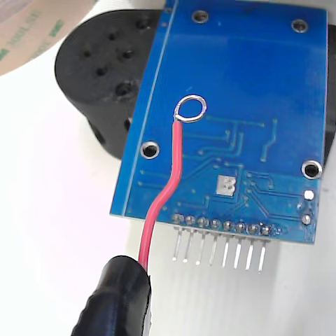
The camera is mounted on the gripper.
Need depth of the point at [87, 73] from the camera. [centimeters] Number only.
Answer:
25.0
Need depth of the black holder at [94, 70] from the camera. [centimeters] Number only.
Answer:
25.1
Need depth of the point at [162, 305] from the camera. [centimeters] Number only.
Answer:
26.9
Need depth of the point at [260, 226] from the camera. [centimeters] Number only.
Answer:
19.7
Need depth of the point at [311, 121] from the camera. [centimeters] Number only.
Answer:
21.3
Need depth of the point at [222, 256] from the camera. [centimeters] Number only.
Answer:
27.4
